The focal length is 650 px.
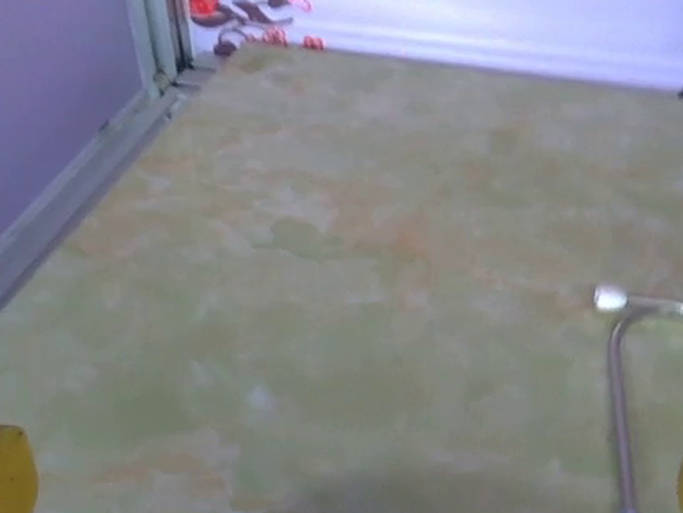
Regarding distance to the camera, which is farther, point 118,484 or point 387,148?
point 387,148

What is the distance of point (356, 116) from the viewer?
428mm

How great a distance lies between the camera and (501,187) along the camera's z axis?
1.214ft

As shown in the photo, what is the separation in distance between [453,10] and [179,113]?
8.27 inches

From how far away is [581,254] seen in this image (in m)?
0.330

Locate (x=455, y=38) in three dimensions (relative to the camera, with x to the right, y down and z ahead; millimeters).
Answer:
(85, -162, 474)

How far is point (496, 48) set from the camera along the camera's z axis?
472mm

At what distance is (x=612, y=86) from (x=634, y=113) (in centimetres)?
3.8

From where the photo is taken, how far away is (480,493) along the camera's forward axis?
0.237 metres

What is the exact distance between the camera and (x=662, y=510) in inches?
9.16

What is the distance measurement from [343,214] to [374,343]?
0.297ft

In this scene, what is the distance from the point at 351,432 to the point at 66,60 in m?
0.326

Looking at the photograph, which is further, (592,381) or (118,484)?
(592,381)

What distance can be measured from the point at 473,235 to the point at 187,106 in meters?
0.218

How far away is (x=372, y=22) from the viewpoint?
1.583ft

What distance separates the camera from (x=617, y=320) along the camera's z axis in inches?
11.72

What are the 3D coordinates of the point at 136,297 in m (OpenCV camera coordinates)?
(-0.096, 0.019, 0.307)

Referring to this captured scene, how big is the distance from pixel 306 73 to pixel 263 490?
31.9 centimetres

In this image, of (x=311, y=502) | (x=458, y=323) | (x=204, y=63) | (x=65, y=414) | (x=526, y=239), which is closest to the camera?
(x=311, y=502)

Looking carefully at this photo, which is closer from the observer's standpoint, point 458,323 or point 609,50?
point 458,323

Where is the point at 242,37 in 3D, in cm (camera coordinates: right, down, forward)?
(-8.0, -17.8, 51.8)

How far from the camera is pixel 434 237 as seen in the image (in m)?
0.339

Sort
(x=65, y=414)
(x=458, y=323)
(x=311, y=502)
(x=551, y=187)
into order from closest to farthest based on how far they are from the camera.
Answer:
1. (x=311, y=502)
2. (x=65, y=414)
3. (x=458, y=323)
4. (x=551, y=187)
